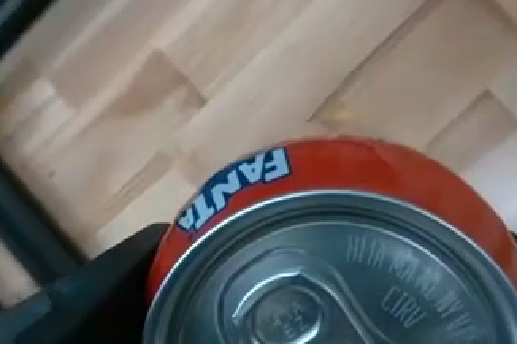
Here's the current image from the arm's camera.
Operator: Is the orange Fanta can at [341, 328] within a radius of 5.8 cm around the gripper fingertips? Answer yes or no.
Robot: yes
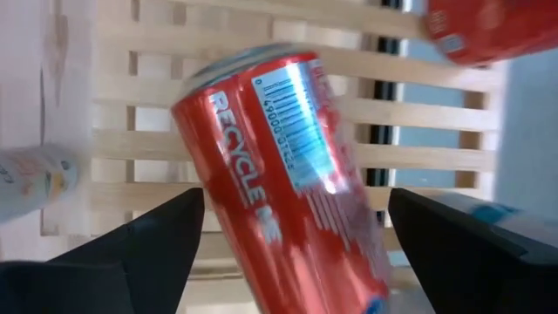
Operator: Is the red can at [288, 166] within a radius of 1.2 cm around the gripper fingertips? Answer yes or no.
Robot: no
